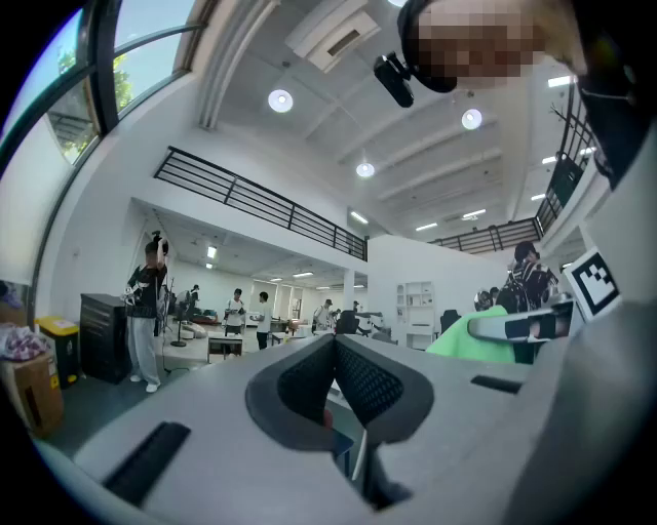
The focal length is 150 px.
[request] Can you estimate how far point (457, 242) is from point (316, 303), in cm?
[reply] roughly 609.1 centimeters
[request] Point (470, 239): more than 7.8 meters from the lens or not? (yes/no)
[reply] no
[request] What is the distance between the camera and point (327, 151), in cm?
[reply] roughly 447.3 centimeters
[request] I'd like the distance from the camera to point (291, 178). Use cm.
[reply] roughly 375.8 centimeters
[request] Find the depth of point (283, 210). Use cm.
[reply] roughly 347.9 centimeters
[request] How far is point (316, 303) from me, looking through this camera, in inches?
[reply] roughly 268.9 inches
